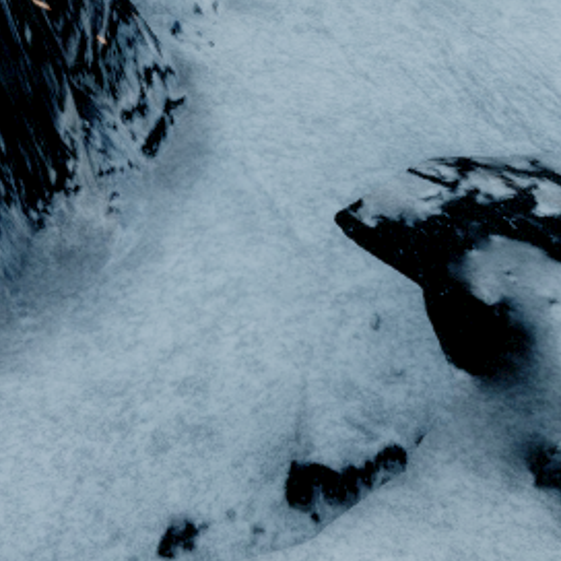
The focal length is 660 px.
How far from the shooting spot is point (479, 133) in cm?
590

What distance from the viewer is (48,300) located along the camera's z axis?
4.12m

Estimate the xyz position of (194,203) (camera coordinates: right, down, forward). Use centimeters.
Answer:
(-60, -56, 457)

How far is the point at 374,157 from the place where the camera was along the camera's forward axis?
5215mm

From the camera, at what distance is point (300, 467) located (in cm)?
357

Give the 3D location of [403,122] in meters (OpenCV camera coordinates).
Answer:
(1.06, -1.39, 5.67)

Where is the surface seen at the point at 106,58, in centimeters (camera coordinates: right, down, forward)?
(-122, -156, 447)

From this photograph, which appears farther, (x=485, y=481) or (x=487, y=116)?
(x=487, y=116)

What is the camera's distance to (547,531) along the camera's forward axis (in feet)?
11.3

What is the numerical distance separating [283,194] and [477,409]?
1918 millimetres

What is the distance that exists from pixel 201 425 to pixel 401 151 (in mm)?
2859

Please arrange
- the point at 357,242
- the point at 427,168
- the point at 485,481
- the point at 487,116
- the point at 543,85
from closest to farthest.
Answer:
1. the point at 485,481
2. the point at 357,242
3. the point at 427,168
4. the point at 487,116
5. the point at 543,85

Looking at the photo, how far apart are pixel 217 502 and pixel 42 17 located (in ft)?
10.3

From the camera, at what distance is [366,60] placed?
241 inches

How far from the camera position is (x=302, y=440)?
3723 mm

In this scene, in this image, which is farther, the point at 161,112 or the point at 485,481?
the point at 161,112

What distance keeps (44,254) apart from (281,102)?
2285 millimetres

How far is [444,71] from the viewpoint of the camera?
6.31m

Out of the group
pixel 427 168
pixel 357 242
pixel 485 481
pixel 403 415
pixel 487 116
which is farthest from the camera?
pixel 487 116

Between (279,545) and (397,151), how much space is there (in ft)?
10.5

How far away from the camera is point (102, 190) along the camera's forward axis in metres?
4.46

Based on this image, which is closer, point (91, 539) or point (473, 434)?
point (91, 539)

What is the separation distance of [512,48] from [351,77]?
2100 millimetres
